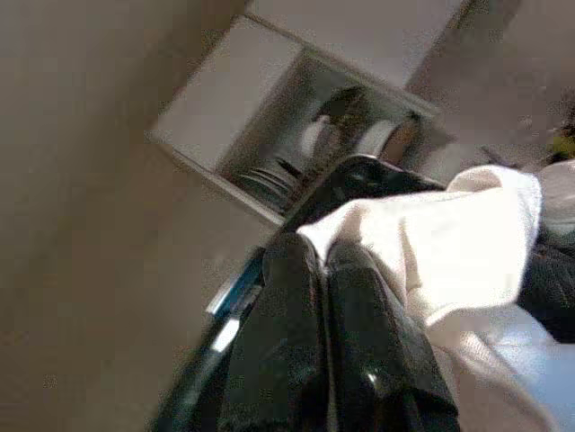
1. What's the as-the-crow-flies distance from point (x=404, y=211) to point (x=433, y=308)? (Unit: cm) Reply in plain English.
Looks like 2.5 cm.
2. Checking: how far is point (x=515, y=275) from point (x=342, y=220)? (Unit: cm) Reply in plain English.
It's about 4.1 cm.
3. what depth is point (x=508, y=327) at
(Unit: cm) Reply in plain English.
Depth: 9.2 cm.
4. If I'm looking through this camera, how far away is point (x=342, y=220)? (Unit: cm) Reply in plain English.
Somewhere near 9.7 cm.
